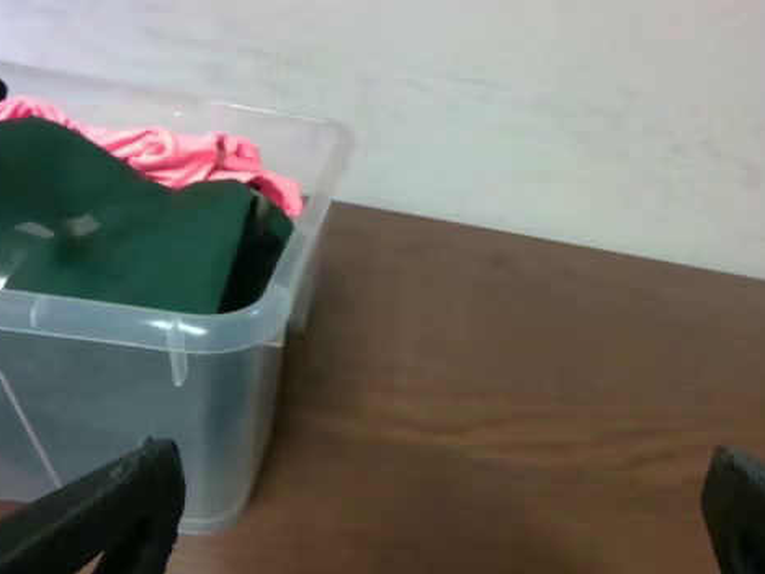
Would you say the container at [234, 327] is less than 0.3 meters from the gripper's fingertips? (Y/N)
Y
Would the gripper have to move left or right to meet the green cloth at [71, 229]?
Left
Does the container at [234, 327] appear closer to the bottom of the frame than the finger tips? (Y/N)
N
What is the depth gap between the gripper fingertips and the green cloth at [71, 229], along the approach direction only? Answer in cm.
13.5 centimeters
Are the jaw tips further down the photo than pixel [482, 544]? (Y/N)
N
